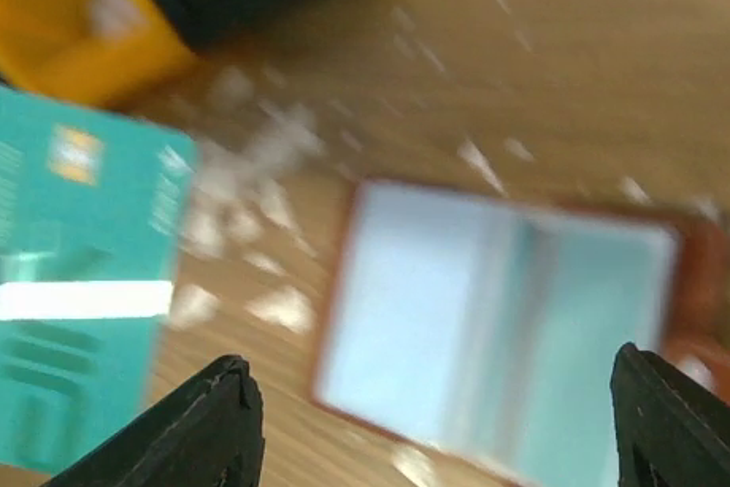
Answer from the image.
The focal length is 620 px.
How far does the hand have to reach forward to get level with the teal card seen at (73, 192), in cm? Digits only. 4.9
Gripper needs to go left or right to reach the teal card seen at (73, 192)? left
